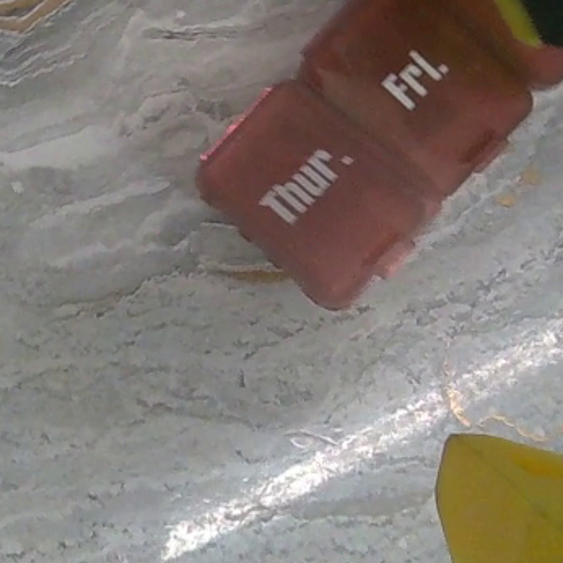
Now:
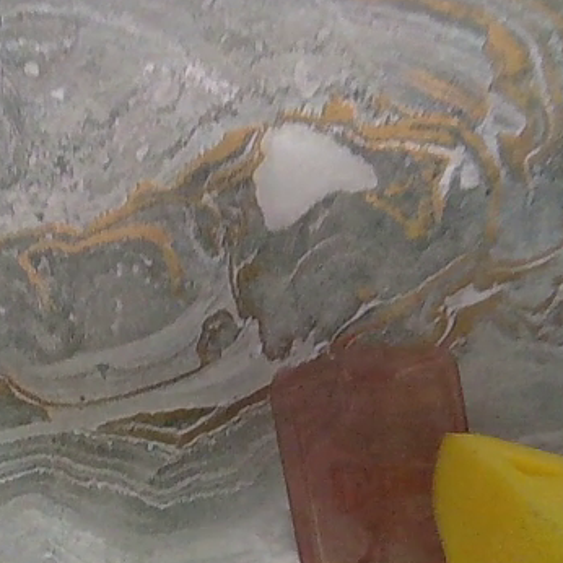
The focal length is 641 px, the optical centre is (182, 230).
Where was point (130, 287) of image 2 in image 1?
out of view
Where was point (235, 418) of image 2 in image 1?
[65, 2]
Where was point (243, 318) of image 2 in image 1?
out of view
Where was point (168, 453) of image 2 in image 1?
[12, 38]
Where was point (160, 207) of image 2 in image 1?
out of view
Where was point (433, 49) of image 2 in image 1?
out of view
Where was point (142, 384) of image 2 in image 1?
out of view
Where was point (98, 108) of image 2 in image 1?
out of view
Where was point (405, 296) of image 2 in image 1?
out of view
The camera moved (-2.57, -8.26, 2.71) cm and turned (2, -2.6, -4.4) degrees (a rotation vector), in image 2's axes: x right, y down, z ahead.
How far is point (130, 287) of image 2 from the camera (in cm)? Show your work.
Match in image 1: out of view, so can't triangulate
Depth ≈ 11.9 cm
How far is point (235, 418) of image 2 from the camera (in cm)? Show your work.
Match in image 1: (65, 2)
Lens distortion: small
Corrected for the turn = (65, 2) rotated by (-2, 2.6, 4.4) degrees = (113, 21)
Disparity in y = 21 - 418 = -397 px
Pixels from centre = 21 - 230 = -209 px
Depth = (focal length * move down - pixels from centre * move ahead) / disparity = (641 * (-8.26) - (-209) * 2.71) / (-397) = (-5294.66 - (-566.39)) / (-397) = -4728.27 / (-397) = 11.9 cm
